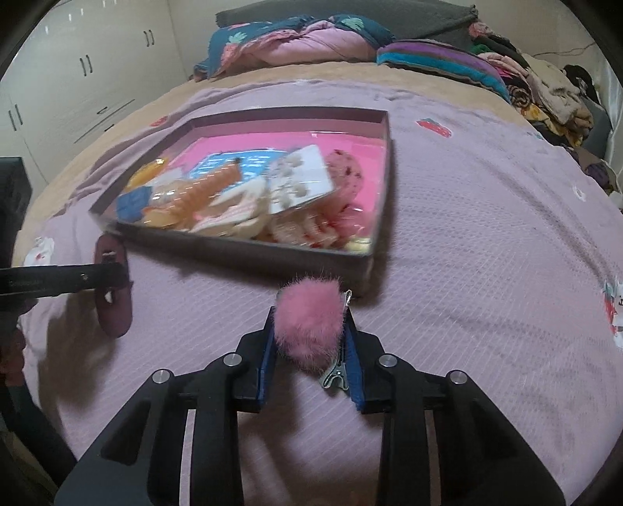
<question>Please report the distance between the lens and the fluffy pink pom-pom clip at pixel (310, 323). Measure in cm.</question>
<answer>9.4 cm</answer>
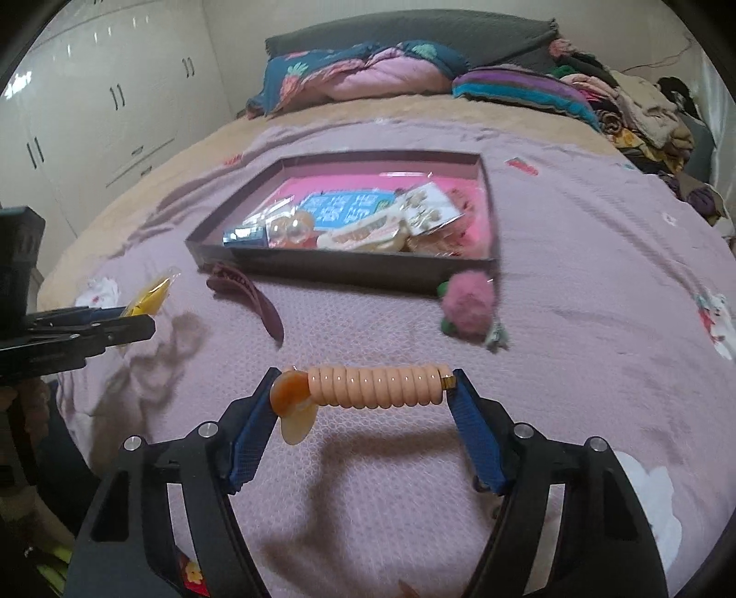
<question>Please report the distance between the lens and the spot at pixel (300, 337). Measure in cm.</question>
<answer>19.6 cm</answer>
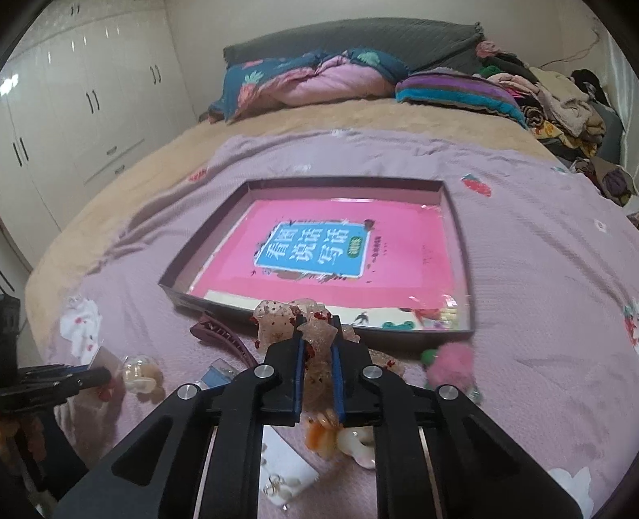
<question>Please report the distance between the lens and the spot at pixel (445, 121). Measure in cm.</question>
<answer>65.0 cm</answer>
